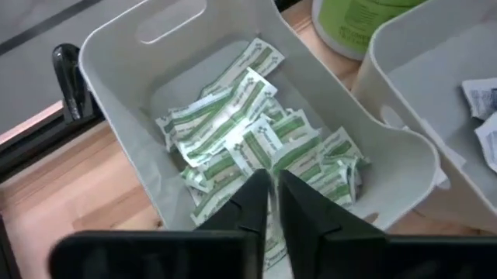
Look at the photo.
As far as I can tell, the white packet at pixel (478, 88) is 8 in from the camera.
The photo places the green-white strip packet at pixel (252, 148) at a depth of 7 in.
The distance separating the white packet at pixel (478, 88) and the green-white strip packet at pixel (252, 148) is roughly 8 in.
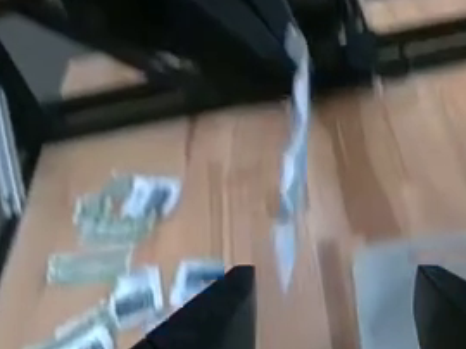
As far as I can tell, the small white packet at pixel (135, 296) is 20 in from the camera.
